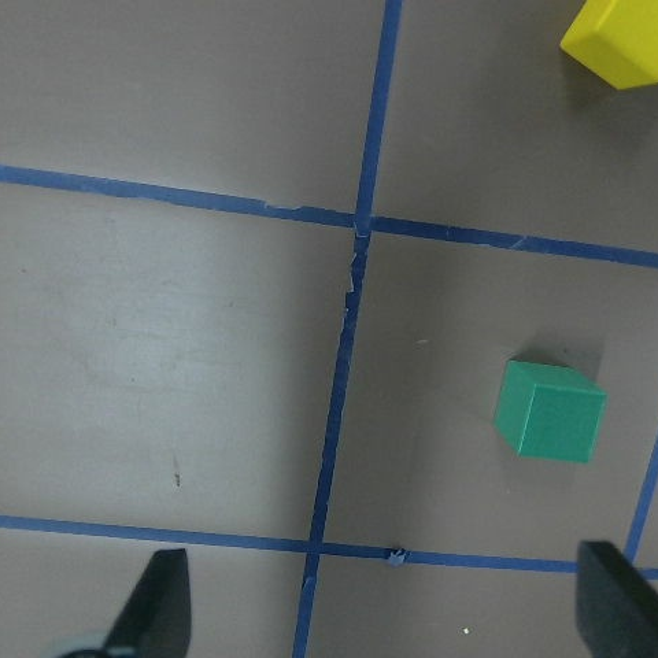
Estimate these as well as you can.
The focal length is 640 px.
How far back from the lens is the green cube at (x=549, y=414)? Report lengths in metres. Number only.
0.396
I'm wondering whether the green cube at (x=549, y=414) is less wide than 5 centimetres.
No.
